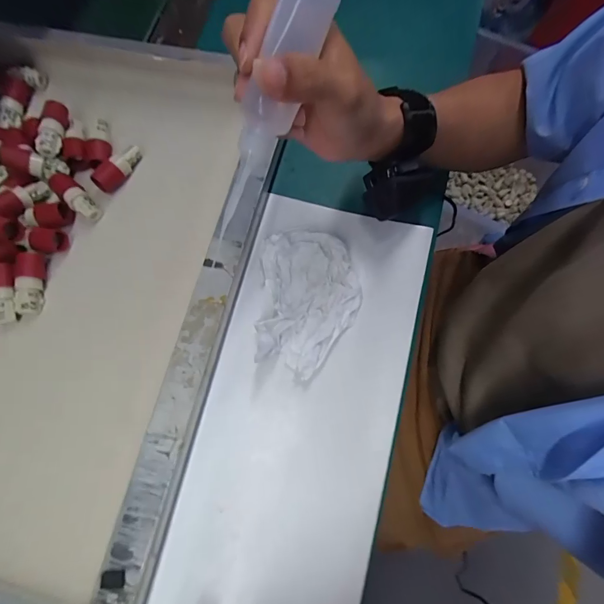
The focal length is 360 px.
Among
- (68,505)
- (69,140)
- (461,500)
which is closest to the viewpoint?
(68,505)

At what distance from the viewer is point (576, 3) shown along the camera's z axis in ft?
2.74

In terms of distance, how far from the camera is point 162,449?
0.27 metres

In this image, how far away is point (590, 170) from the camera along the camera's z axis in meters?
0.28

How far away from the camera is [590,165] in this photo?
277mm

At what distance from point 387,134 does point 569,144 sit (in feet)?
0.56

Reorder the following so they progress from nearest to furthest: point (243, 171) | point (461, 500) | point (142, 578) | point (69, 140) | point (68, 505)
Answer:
point (243, 171) → point (142, 578) → point (68, 505) → point (69, 140) → point (461, 500)

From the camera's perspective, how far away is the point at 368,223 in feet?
1.16

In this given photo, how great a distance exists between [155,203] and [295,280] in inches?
7.46

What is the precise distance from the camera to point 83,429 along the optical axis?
33.5cm

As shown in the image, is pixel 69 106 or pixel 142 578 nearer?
pixel 142 578

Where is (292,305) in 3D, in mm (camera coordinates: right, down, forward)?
(-8, 3, 328)

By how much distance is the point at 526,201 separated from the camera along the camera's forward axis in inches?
40.92

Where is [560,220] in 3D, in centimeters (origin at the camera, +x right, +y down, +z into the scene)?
(21.3, -6.7, 29.7)

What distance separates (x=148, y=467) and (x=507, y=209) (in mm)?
1114

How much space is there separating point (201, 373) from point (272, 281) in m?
0.10

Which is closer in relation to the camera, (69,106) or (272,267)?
(272,267)

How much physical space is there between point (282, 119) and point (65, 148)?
26.4 centimetres

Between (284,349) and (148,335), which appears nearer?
(284,349)

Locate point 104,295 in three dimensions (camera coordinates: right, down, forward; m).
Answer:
(-0.195, -0.006, 0.357)

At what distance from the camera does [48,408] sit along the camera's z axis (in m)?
0.33

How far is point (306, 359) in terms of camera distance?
30.4cm

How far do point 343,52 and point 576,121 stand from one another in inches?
8.44
